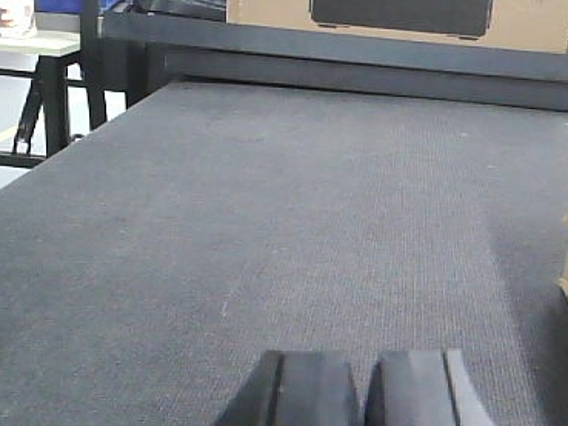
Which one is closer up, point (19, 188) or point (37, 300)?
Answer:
point (37, 300)
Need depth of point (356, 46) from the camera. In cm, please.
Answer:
98.8 cm
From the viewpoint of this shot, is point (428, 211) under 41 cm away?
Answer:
no
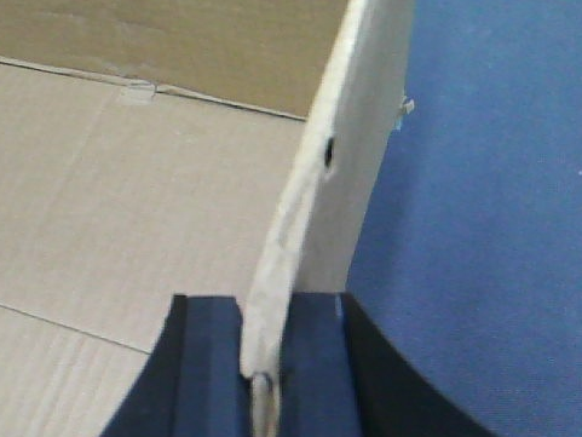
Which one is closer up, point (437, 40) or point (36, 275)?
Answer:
point (36, 275)
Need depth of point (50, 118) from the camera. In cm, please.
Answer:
35.3 cm
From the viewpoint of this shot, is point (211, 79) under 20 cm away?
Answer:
no
